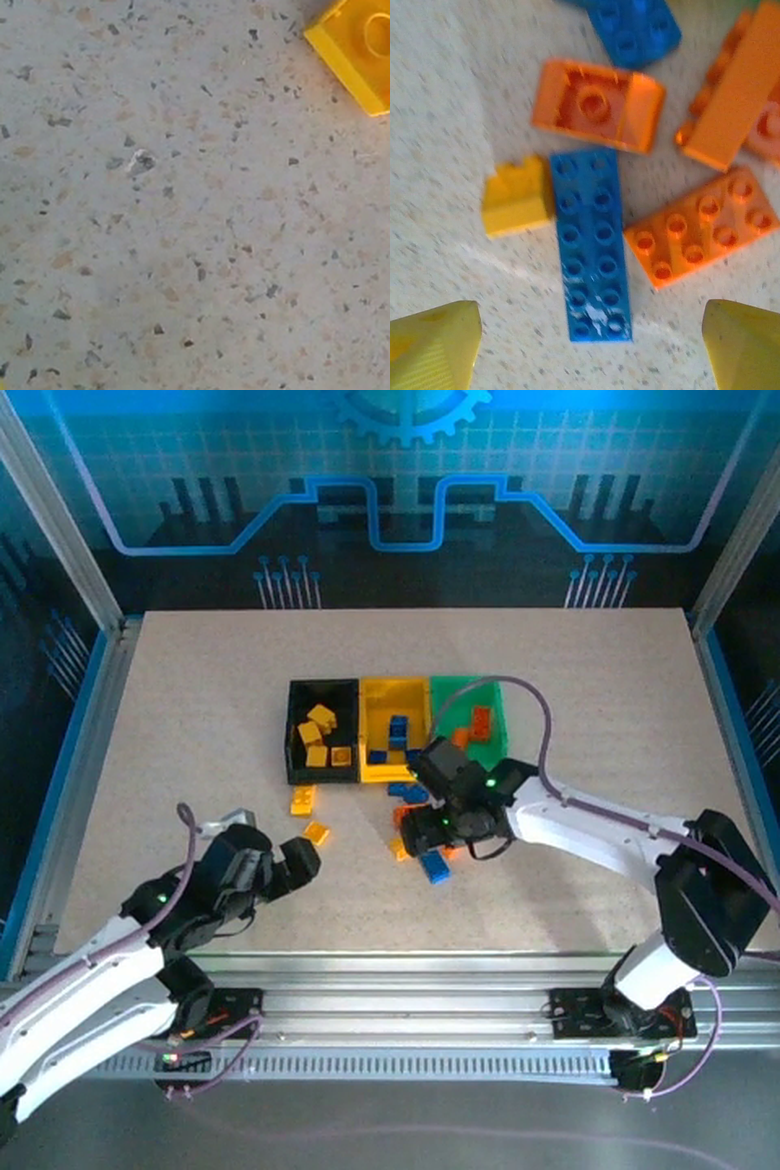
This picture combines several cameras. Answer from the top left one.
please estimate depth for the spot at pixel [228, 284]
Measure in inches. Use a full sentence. Along the camera's viewing axis, the spot at pixel [228, 284] is 6.6 inches out.
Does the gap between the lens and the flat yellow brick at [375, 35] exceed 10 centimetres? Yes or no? Yes.
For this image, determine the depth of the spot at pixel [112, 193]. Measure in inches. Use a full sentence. In this image, the depth of the spot at pixel [112, 193] is roughly 6.3 inches.
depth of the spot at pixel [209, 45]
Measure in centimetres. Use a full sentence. The z-distance from the camera to the spot at pixel [209, 45] is 16.8 centimetres.
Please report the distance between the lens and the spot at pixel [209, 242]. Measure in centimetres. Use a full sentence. Looking through the camera, the spot at pixel [209, 242] is about 16.8 centimetres away.
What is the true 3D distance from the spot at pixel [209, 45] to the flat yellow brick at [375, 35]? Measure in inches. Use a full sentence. The real-world distance between the spot at pixel [209, 45] and the flat yellow brick at [375, 35] is approximately 1.8 inches.
